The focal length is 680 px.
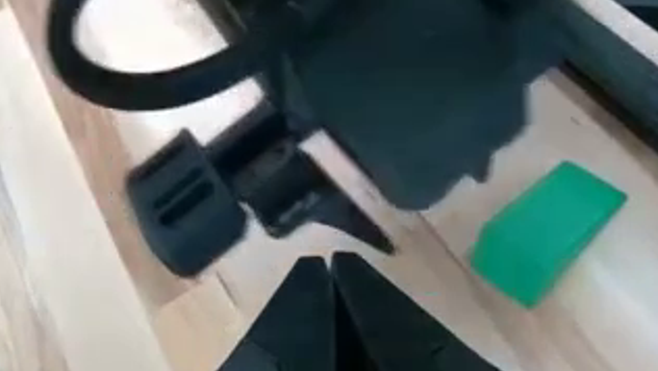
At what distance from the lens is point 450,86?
16.5 cm

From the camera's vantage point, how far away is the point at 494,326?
274 millimetres

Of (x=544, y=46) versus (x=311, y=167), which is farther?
(x=311, y=167)

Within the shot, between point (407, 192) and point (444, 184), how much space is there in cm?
1.0

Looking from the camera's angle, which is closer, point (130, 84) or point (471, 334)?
point (130, 84)

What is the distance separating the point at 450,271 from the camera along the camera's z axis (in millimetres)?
288

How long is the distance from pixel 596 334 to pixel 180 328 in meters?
0.170

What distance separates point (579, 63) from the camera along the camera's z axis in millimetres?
318

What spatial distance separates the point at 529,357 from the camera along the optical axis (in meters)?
0.265

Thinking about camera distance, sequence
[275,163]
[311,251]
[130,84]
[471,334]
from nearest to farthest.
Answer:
[130,84], [275,163], [471,334], [311,251]

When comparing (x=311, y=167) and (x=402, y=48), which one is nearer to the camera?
(x=402, y=48)

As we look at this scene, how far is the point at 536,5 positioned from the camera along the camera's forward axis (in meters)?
0.164

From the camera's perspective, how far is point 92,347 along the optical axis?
0.304 m

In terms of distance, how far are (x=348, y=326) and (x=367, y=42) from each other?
0.353ft

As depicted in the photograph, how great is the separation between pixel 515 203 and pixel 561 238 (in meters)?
0.024

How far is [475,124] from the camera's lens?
0.171m

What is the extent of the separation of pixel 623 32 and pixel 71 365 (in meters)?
0.290

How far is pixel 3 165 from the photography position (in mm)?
371

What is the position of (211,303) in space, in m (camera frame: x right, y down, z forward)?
(-0.054, 0.053, 0.303)

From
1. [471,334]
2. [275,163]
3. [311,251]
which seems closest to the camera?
[275,163]

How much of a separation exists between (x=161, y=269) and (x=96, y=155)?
87mm

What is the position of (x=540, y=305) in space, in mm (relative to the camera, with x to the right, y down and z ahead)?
(81, 47, 274)

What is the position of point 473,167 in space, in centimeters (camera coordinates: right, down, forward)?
(3.8, -0.5, 18.3)
